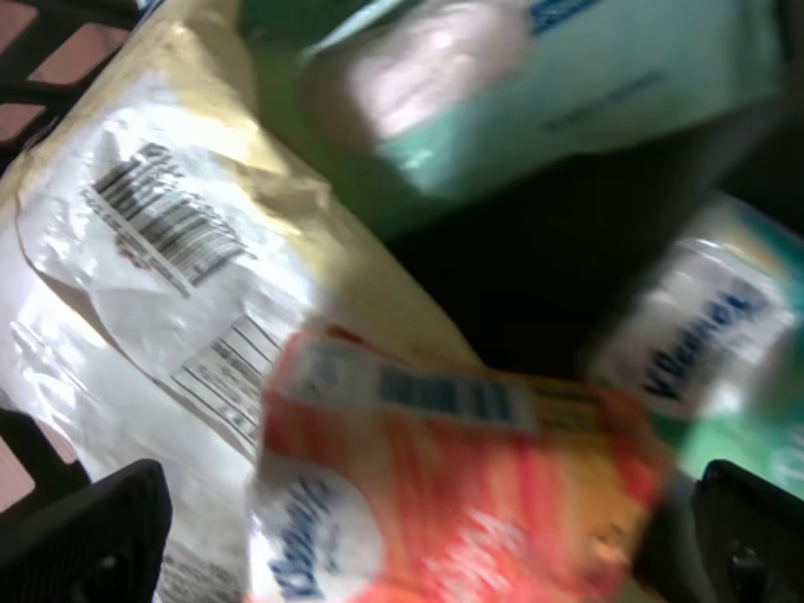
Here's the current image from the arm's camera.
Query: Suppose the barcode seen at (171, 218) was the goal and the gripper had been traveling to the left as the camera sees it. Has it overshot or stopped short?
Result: Stopped short.
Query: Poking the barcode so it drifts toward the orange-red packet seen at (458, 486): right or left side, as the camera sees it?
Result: Left.
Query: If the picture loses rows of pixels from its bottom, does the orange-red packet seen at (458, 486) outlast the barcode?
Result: No.
